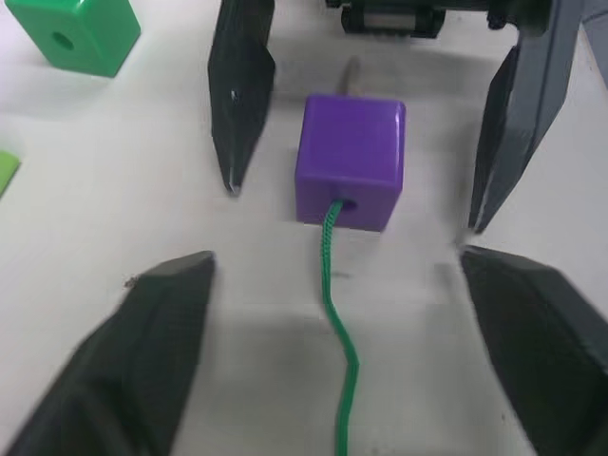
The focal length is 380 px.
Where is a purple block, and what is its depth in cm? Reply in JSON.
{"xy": [353, 137], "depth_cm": 10.1}
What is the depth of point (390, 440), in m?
0.094
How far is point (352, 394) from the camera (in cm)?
9.7
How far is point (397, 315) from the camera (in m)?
0.108
